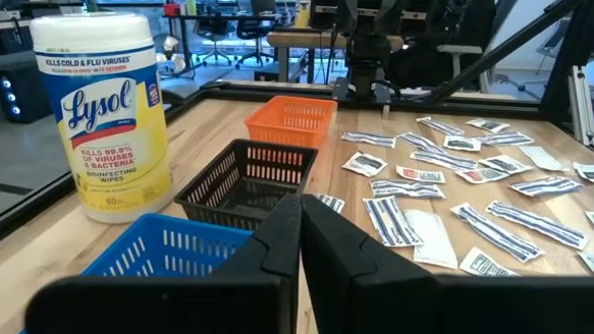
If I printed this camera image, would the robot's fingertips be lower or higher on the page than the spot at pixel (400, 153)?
Lower.
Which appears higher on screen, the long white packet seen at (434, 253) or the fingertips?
The fingertips.
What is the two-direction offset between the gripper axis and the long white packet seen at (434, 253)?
15.4 cm to the right; 15.0 cm down.
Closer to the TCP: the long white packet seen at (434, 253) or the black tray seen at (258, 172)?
The long white packet.
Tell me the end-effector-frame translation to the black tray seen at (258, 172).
2.8 cm to the left; 12.3 cm down; 32.1 cm forward.
